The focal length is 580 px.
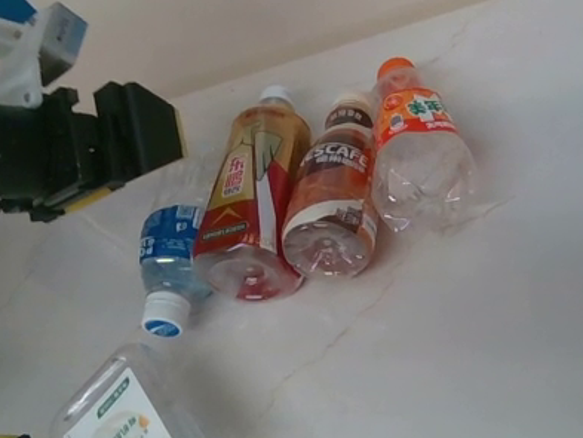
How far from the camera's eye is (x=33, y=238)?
0.655 m

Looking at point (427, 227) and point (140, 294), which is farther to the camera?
point (140, 294)

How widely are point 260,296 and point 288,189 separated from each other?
0.250 ft

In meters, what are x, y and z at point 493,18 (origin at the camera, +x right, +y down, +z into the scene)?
(0.161, -0.159, 0.469)

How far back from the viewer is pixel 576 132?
1.188 feet

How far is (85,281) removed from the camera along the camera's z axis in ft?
1.798

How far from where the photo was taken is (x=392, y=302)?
14.03 inches

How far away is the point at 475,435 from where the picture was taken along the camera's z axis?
28.2cm

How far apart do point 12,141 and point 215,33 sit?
31.4 centimetres

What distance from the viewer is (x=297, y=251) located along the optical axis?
0.359 metres

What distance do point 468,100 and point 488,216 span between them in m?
0.110

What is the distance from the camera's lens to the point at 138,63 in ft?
2.169

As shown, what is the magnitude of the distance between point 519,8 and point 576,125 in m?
0.141

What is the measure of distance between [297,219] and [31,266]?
39.1 cm

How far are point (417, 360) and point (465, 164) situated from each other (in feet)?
0.387

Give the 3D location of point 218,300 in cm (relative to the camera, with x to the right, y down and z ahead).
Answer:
(-5.4, 6.2, 43.7)

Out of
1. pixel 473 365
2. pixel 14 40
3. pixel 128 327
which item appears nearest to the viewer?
pixel 473 365

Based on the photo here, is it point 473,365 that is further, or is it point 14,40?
point 14,40

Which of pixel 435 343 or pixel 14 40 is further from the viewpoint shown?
pixel 14 40

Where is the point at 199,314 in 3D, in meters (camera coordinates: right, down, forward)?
(-0.069, 0.072, 0.439)

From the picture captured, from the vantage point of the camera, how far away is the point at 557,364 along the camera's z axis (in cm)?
28.3

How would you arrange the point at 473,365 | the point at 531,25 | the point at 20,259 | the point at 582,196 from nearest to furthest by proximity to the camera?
the point at 473,365 < the point at 582,196 < the point at 531,25 < the point at 20,259

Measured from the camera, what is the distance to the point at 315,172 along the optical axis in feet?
1.222
